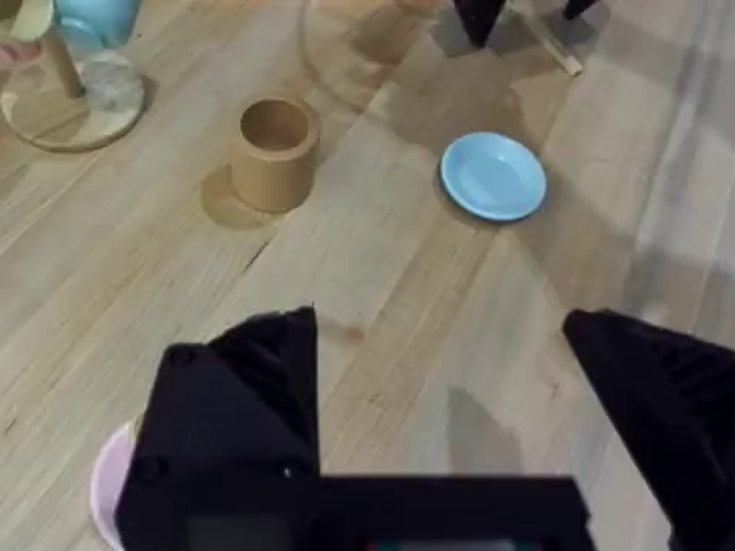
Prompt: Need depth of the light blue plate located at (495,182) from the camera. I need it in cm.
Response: 41.7 centimeters

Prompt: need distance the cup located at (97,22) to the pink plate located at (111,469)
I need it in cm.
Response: 25.5 centimeters

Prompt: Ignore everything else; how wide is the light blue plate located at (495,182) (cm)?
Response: 7.8 centimeters

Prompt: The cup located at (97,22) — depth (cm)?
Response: 32.8 centimeters

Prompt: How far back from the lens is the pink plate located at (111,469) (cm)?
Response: 29.9 centimeters

